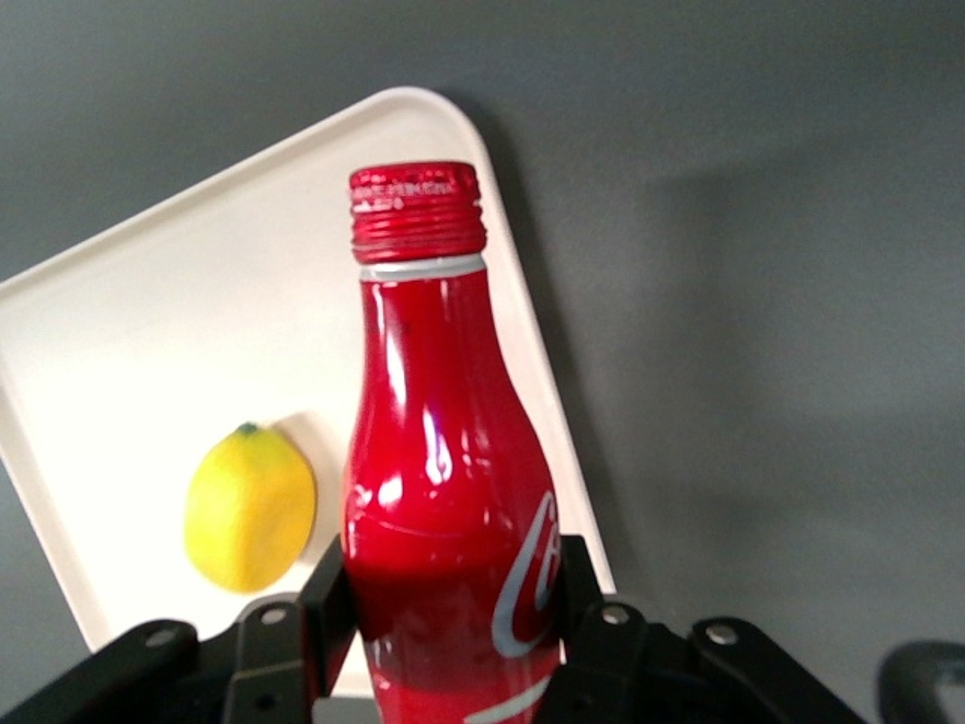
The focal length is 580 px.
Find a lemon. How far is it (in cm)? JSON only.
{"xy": [249, 512], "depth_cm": 25.2}
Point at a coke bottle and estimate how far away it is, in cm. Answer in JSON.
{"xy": [450, 528], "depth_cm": 10.9}
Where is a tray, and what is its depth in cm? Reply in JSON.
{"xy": [202, 317], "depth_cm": 28.8}
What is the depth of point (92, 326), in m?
0.318
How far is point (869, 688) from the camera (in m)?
0.215
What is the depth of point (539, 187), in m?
0.218
